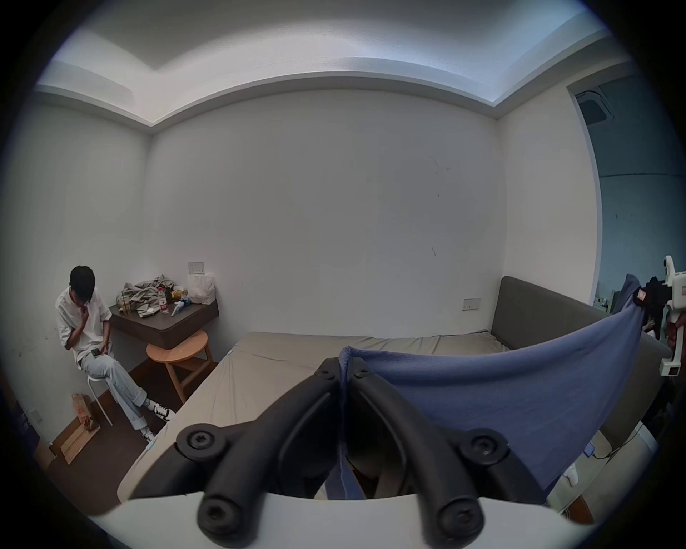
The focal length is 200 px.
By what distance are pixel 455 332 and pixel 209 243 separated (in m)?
2.03

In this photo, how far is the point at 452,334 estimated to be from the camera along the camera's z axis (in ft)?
4.68

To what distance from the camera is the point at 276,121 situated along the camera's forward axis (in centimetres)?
114.8

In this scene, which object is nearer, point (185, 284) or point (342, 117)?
point (342, 117)

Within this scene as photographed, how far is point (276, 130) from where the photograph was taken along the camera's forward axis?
45.84 inches

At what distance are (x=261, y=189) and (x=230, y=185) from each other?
266 millimetres

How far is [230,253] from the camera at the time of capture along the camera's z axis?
1.33 m

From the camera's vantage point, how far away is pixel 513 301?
3.759 ft

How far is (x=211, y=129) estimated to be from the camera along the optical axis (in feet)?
3.74

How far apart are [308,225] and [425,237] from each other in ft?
2.59

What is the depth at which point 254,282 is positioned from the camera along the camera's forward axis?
4.495 ft

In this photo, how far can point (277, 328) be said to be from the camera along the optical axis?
1434mm

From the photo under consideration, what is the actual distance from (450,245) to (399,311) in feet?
1.95

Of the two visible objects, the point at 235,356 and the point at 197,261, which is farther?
the point at 197,261

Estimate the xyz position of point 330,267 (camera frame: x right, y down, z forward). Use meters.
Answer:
(-0.085, -0.052, 1.340)

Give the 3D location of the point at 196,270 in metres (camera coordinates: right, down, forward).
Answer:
(-1.175, -0.040, 1.352)

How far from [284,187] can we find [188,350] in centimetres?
119.7

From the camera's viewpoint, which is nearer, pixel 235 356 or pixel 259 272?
pixel 235 356

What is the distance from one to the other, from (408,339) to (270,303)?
103.9 cm

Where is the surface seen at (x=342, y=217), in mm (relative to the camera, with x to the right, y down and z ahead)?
(-4, -372, 1279)

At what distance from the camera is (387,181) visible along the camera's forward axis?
122.9cm
